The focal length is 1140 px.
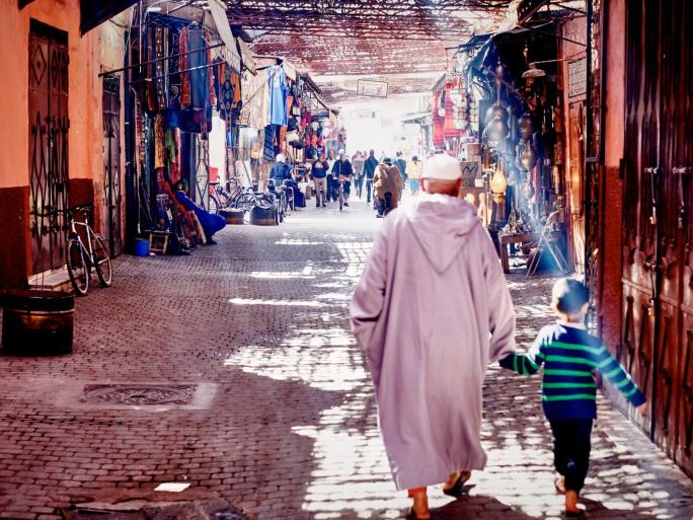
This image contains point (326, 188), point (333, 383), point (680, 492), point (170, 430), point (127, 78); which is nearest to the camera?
point (680, 492)

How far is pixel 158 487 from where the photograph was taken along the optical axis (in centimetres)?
617

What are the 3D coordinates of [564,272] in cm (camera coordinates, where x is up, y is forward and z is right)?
(-18, 1705, 329)

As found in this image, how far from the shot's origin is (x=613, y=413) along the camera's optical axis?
798 cm

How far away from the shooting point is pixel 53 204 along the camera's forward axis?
598 inches

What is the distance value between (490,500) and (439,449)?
54cm

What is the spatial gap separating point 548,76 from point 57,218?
27.2ft

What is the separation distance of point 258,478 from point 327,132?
171 feet

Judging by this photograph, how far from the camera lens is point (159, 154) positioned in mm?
22398

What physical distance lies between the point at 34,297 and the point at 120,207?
31.7 ft

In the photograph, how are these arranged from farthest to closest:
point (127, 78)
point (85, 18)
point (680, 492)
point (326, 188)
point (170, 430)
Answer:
point (326, 188) → point (127, 78) → point (85, 18) → point (170, 430) → point (680, 492)

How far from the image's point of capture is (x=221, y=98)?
24492 millimetres

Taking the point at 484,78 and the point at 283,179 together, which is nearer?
the point at 484,78

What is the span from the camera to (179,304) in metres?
13.6

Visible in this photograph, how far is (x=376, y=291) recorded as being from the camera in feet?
18.4

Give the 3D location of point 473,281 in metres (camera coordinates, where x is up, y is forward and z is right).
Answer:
(-0.11, 5.61, 0.63)

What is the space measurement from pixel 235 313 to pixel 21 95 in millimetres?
3638

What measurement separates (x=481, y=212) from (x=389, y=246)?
59.9 ft

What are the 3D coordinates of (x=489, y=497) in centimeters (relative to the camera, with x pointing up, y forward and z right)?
(-125, 595, 75)

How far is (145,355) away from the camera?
10202 mm

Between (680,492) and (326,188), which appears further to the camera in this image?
(326,188)

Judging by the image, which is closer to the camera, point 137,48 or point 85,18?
point 85,18

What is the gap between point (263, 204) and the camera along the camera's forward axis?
29.2m
